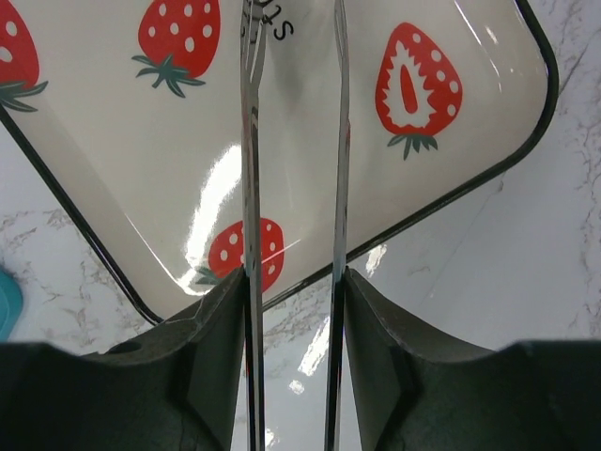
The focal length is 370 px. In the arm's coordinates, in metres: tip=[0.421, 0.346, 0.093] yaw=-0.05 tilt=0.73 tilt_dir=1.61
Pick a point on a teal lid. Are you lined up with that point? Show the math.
Teal lid: pixel (13, 290)
Where the gripper would land if it went straight down: (304, 244)
Offset right in the image ~ -0.197 m
Offset up in the image ~ -0.035 m
Image right, in the arm's axes = (cos(yaw), sin(yaw)) = (cos(-0.05), sin(-0.05)) = (0.999, -0.050)
Image up, in the arm's axes = (-sin(yaw), cos(yaw)) = (0.050, 0.999)
Move = offset right * image right + offset up * image up = -0.197 * (0.999, -0.050) + (-0.035) * (0.050, 0.999) = (-0.199, -0.025) m
New position = tip + move = (0.421, 0.346) + (-0.199, -0.025) = (0.222, 0.321) m
Distance to move = sqrt((-0.199)**2 + (-0.025)**2) = 0.201 m
Lined up (within 0.02 m)? 0.201 >= 0.02, so no
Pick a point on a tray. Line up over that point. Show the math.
Tray: pixel (119, 93)
Where the gripper would land if it went straight down: (304, 244)
Offset right in the image ~ -0.109 m
Offset up in the image ~ 0.090 m
Image right, in the arm's axes = (cos(yaw), sin(yaw)) = (cos(-0.05), sin(-0.05)) = (0.999, -0.050)
Image up, in the arm's axes = (-sin(yaw), cos(yaw)) = (0.050, 0.999)
Move = offset right * image right + offset up * image up = -0.109 * (0.999, -0.050) + 0.090 * (0.050, 0.999) = (-0.104, 0.095) m
New position = tip + move = (0.421, 0.346) + (-0.104, 0.095) = (0.317, 0.441) m
Distance to move = sqrt((-0.104)**2 + 0.095**2) = 0.141 m
Lined up before moving (within 0.02 m)? 0.141 >= 0.02, so no
